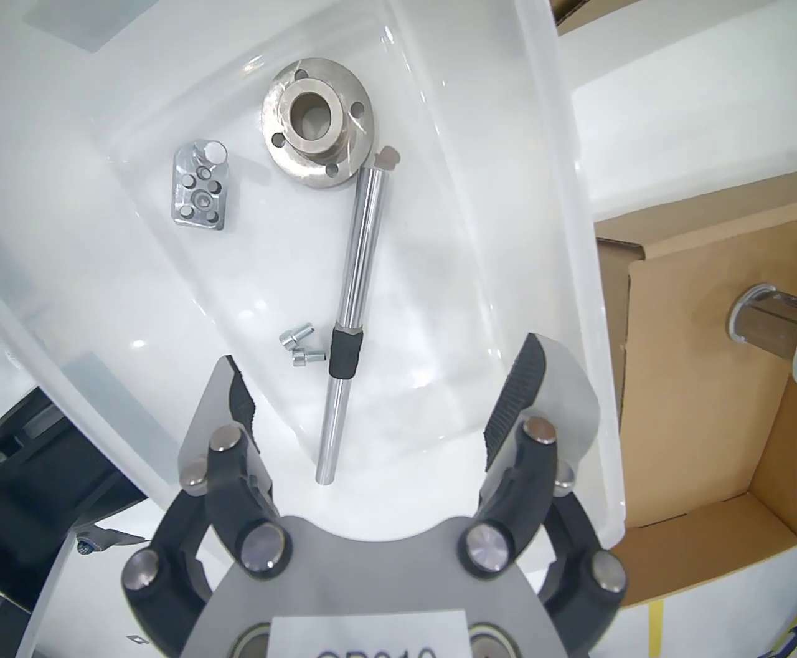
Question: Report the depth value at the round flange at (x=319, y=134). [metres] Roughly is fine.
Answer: Its depth is about 0.15 m.

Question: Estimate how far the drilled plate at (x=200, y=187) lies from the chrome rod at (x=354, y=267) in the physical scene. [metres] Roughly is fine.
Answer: Best guess: 0.10 m.

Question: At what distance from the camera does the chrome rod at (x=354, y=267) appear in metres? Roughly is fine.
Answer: 0.18 m, roughly.

